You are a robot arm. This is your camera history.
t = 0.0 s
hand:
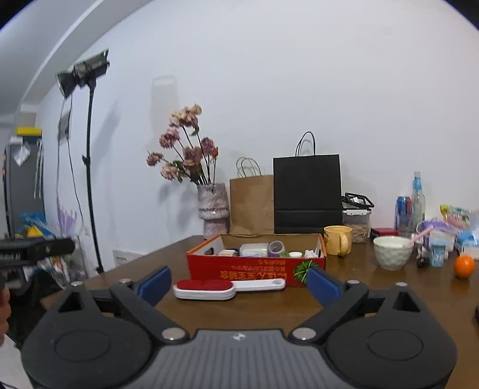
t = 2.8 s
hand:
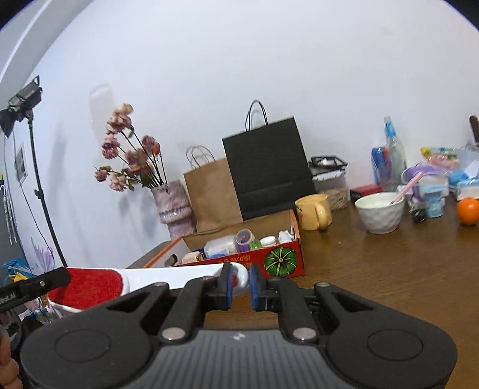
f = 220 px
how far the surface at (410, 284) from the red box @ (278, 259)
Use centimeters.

About 22.3 cm.

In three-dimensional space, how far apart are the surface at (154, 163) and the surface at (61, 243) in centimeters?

About 127.8 cm.

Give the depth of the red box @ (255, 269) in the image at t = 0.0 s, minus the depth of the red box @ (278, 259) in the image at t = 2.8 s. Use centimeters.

11.2 cm.

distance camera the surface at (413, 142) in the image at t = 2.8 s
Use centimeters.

About 62.0 cm.

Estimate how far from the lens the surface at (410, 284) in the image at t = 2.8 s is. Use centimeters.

About 23.7 cm.

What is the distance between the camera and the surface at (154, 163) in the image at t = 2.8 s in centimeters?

About 75.9 cm.

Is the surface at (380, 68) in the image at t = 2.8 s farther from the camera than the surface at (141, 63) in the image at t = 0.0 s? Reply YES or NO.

NO.

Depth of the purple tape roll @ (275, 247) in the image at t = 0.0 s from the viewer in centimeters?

About 66.1 cm.

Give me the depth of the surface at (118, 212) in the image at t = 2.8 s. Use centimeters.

About 104.7 cm.

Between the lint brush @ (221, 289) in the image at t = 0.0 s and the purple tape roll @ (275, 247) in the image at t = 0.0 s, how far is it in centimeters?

About 27.8 cm.

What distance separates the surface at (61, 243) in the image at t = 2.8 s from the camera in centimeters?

About 130.7 cm.

